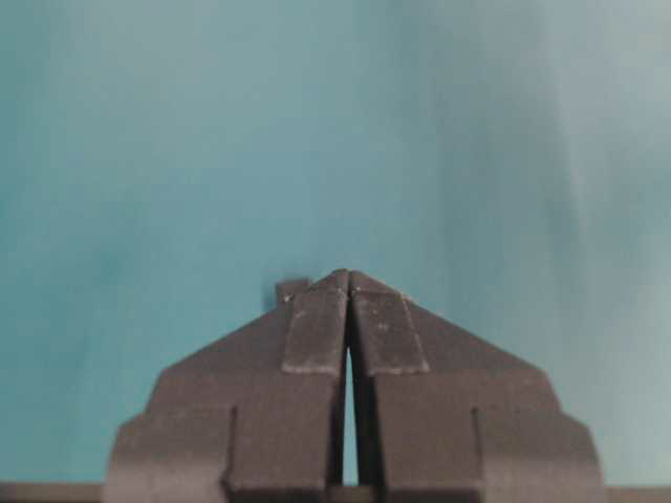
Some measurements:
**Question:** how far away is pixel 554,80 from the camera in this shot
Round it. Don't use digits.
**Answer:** thirty-eight centimetres

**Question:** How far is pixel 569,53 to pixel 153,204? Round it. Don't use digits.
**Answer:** twenty-five centimetres

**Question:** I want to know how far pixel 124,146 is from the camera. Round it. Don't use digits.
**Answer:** thirty-six centimetres

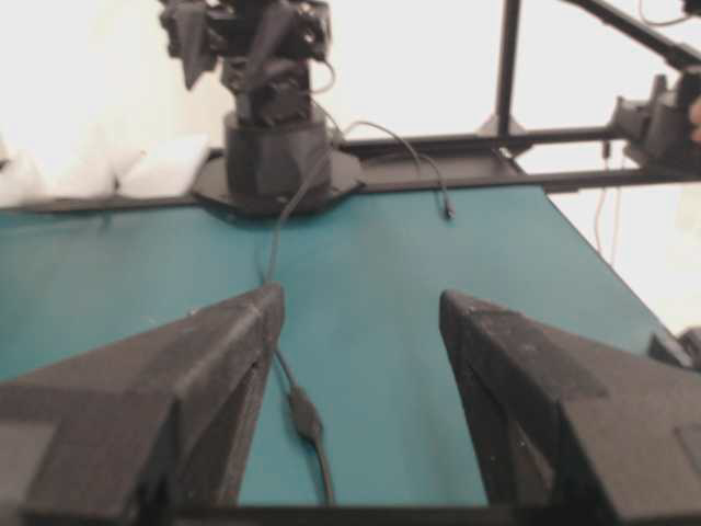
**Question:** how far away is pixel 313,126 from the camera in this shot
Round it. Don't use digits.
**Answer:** seventy-six centimetres

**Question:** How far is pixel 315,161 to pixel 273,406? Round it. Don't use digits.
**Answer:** thirty-eight centimetres

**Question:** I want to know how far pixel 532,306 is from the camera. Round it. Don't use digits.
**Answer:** fifty-seven centimetres

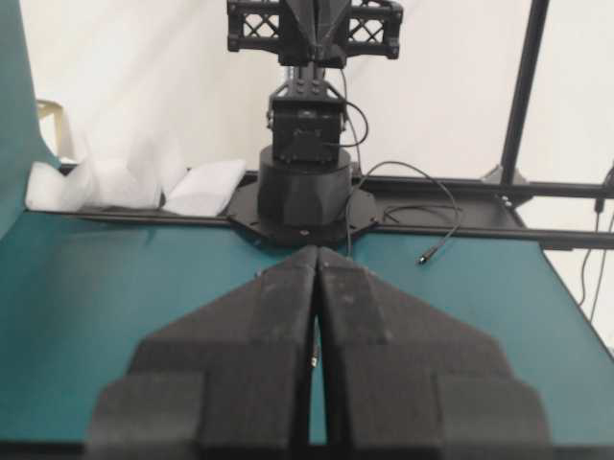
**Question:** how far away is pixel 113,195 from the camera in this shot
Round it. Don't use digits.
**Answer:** ninety-one centimetres

